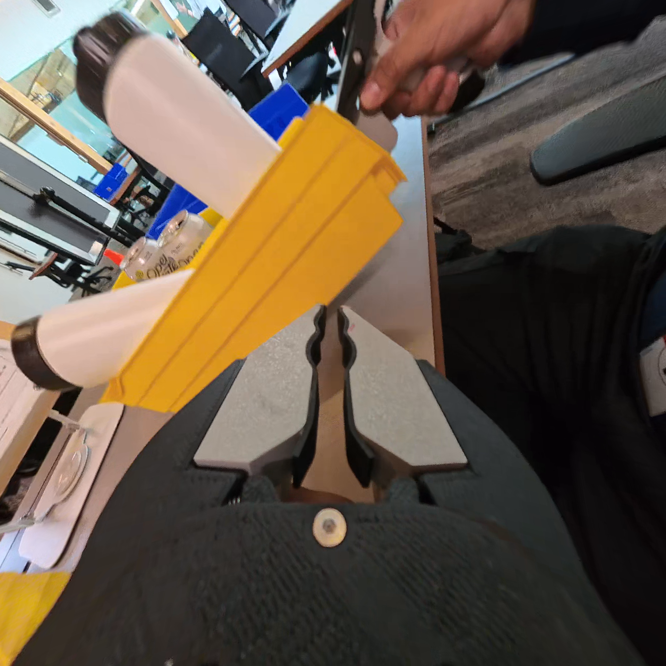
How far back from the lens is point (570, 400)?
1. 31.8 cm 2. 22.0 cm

1.

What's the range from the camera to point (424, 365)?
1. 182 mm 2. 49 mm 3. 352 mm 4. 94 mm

4.

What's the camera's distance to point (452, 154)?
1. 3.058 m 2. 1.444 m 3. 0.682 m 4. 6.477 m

2.

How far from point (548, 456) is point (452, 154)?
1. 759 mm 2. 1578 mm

2.

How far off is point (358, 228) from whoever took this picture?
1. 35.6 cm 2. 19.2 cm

2.

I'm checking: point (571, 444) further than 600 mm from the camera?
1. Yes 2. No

2.

